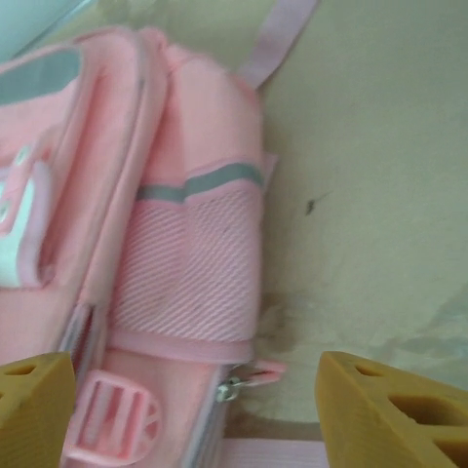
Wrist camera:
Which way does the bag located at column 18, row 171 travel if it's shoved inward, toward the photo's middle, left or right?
right
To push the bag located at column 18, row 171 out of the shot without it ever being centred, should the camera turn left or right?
right
